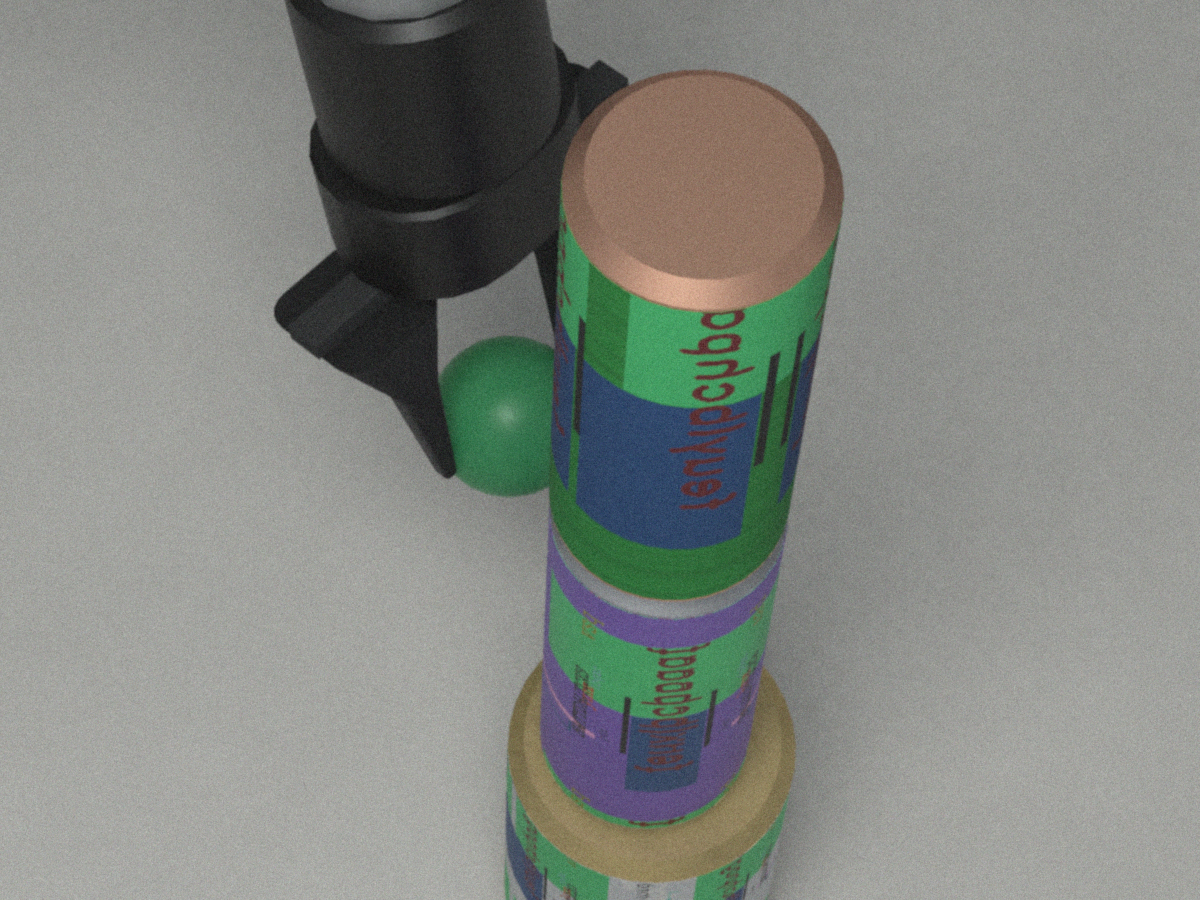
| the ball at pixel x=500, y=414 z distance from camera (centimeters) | 89.0 |
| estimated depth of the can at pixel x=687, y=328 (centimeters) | 63.9 |
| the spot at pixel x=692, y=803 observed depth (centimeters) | 85.4 |
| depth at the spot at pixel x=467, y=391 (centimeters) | 89.3 |
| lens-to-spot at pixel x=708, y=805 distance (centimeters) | 86.3 |
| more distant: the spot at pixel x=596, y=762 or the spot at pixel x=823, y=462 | spot at pixel x=823, y=462 |
